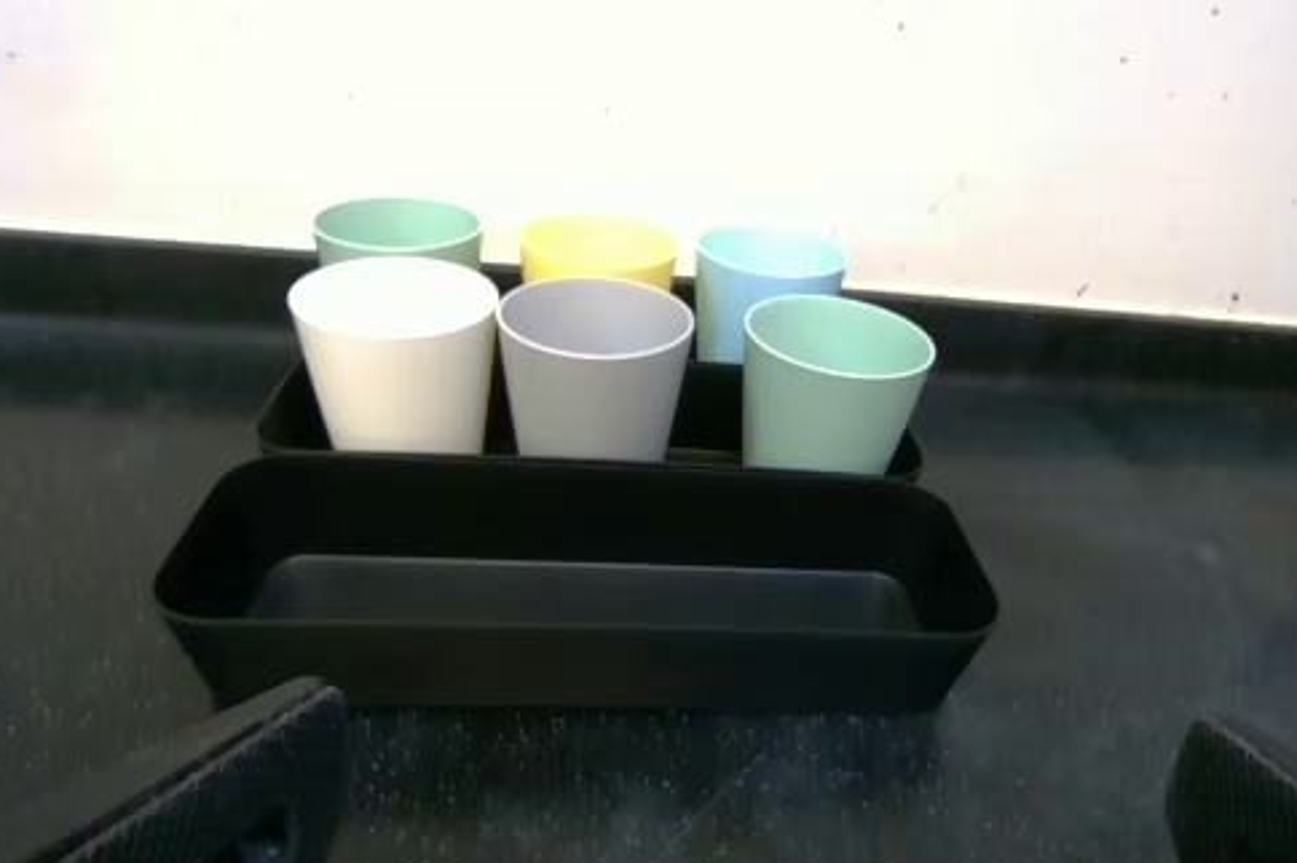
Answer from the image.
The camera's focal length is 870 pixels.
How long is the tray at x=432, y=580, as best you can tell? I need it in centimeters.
26.2
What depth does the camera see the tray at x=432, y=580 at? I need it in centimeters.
32.6
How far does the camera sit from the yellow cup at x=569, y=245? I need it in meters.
0.406
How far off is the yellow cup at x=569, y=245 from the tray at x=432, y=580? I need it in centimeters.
17.3
